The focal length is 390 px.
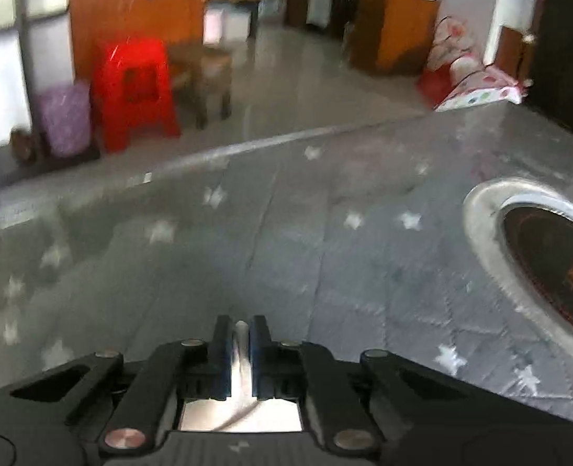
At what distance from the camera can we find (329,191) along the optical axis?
37.3cm

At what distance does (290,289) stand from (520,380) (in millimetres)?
183

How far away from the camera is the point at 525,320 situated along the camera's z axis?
27.0 centimetres

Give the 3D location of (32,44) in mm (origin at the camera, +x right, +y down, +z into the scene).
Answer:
(-1074, -830, 1275)

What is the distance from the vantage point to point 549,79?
10.553 feet

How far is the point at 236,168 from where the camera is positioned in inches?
15.18

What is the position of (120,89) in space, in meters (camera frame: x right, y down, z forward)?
(-0.717, -0.635, 1.513)

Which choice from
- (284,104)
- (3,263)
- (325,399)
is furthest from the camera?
(284,104)

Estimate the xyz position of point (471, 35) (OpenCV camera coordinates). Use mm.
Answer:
(1760, -1779, 2955)

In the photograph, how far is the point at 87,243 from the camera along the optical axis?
273 mm

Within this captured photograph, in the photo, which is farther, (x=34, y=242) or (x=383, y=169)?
(x=383, y=169)

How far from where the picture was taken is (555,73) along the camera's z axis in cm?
313.7

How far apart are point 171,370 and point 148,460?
0.03m

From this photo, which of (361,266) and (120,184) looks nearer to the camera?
(361,266)

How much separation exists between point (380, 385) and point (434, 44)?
3.91m

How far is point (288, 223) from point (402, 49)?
3412mm

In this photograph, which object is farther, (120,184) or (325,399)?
(120,184)

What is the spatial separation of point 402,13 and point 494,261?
327.6 centimetres

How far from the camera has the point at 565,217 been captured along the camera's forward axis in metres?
0.42

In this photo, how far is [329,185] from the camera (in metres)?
0.38

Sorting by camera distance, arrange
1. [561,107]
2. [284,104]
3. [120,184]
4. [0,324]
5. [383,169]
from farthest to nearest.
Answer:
[561,107], [284,104], [383,169], [120,184], [0,324]

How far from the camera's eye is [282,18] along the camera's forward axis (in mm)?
4236

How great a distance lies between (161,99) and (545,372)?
1.78 m
